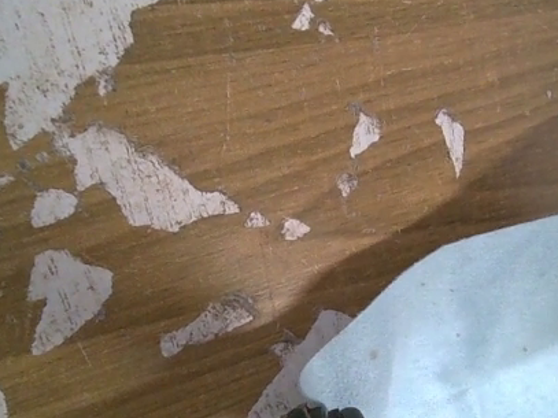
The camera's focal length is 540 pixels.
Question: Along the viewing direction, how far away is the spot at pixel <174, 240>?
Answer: 10.2cm

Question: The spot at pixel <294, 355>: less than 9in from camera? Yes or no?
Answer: Yes

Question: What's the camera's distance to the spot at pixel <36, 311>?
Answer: 9.4cm

